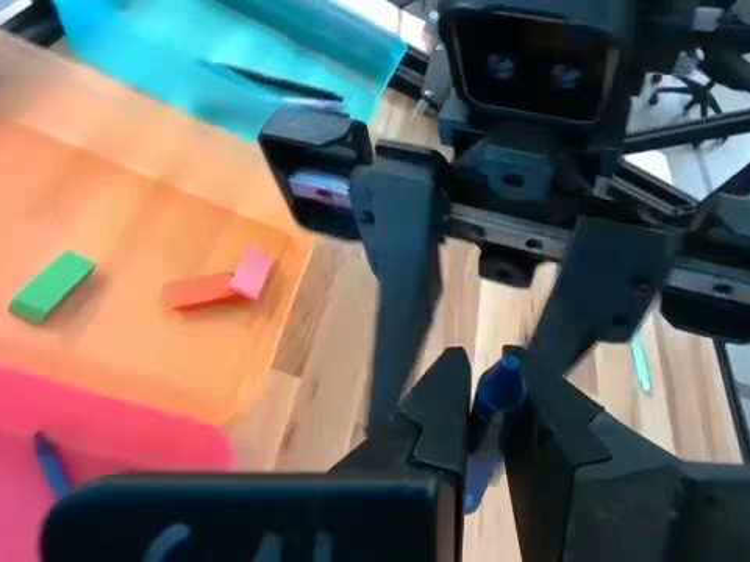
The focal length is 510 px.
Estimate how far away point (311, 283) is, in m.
0.396
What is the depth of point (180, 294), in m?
0.337
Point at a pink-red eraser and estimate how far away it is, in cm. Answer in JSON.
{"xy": [252, 272], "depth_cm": 36.4}
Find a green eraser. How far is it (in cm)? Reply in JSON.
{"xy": [52, 288], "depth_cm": 30.1}
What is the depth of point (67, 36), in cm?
39.9
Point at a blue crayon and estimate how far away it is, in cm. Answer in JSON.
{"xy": [496, 383], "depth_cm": 9.3}
